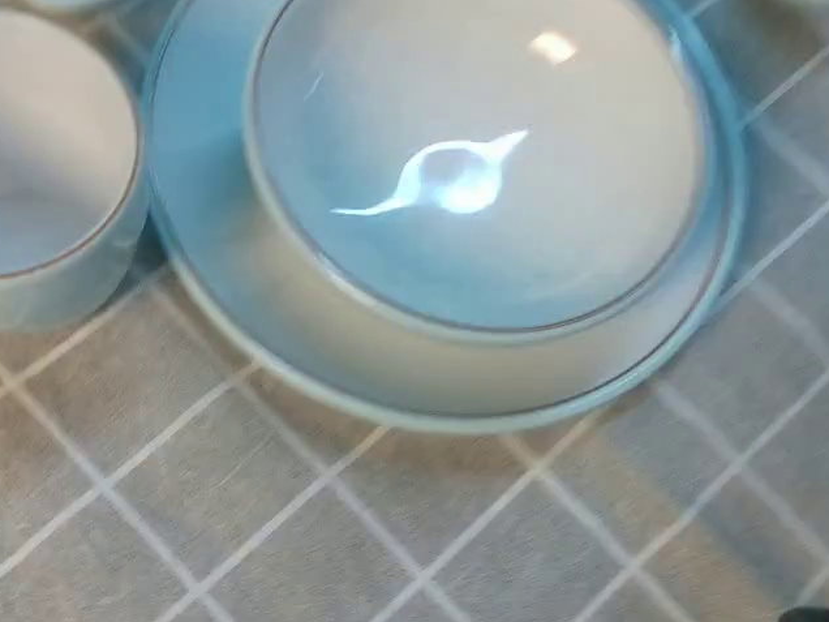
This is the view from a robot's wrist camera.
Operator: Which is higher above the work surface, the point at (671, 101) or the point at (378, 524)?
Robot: It's the point at (671, 101).
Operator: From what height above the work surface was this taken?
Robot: The camera is at 32.6 cm.
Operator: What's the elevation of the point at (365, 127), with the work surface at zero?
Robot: Its height is 1.9 cm.
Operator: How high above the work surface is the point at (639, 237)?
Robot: It's 3.8 cm up.
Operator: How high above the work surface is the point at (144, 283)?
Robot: It's 0.0 cm up.
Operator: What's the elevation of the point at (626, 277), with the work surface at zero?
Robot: It's 4.2 cm up.
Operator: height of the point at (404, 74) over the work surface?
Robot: Its height is 2.4 cm.
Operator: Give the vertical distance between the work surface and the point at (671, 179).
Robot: It's 4.4 cm up.
